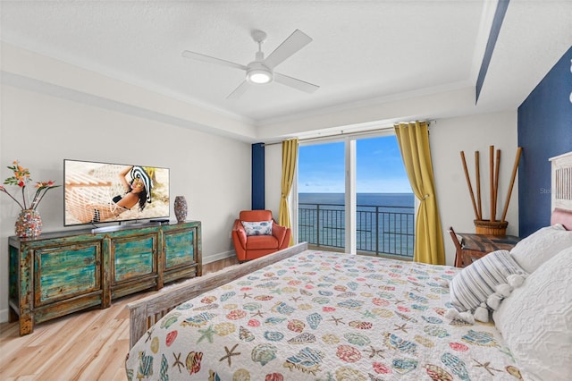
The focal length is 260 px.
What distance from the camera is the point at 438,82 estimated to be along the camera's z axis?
3.24 meters

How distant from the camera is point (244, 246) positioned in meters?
4.27

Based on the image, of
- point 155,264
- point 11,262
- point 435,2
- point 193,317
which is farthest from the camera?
point 155,264

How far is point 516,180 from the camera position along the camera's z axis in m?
3.28

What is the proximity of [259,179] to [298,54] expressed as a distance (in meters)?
3.19

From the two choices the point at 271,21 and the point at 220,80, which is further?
the point at 220,80

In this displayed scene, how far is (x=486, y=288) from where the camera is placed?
4.35 feet

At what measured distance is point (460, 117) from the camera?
11.9 ft

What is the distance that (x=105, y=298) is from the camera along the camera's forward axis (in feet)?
9.09

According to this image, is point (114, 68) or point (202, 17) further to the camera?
point (114, 68)

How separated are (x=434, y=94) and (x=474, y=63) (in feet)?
2.31

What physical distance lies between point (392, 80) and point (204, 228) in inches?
142

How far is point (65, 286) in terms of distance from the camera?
251 centimetres

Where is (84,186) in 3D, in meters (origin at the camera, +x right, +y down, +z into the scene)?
(-2.22, -0.04, 2.89)

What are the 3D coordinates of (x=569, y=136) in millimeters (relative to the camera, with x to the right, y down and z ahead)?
(2073, -395, 1919)

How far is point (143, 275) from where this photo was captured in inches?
123

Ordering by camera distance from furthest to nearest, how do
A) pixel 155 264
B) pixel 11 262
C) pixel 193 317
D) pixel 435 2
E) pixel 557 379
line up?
pixel 155 264 > pixel 11 262 > pixel 435 2 > pixel 193 317 > pixel 557 379

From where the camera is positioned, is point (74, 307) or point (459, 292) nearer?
point (459, 292)

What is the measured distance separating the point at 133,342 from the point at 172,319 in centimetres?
33

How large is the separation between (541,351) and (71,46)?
12.0 ft

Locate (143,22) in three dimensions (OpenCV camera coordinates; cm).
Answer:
(-114, -133, 209)

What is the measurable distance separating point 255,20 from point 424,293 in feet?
7.50

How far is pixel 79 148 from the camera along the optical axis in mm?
3035
